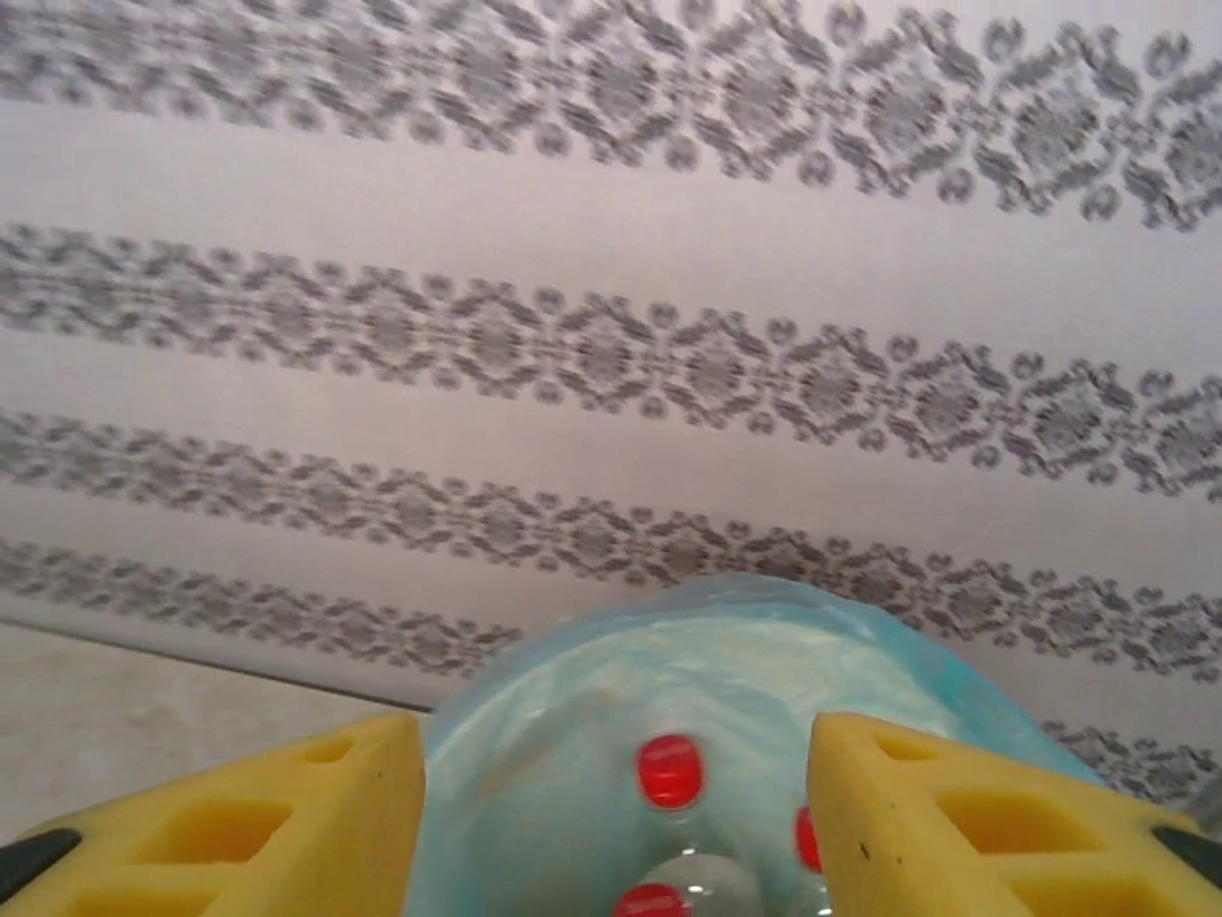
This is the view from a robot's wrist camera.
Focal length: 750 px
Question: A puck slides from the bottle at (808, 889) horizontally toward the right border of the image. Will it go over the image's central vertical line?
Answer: no

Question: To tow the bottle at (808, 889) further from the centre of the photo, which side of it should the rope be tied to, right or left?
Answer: right

